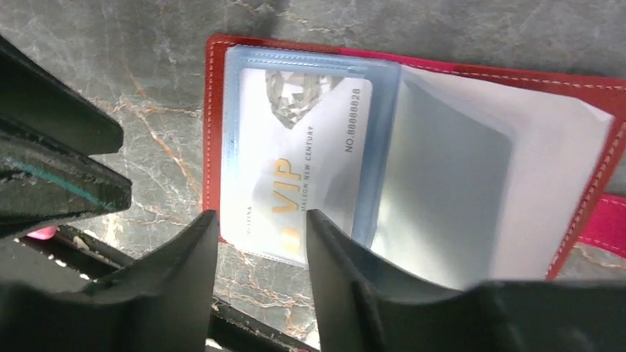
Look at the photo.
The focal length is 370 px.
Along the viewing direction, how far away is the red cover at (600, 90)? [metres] 0.122
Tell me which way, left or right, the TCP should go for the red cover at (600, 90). right
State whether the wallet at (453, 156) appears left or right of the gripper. right
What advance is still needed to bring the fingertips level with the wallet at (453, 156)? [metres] 0.017
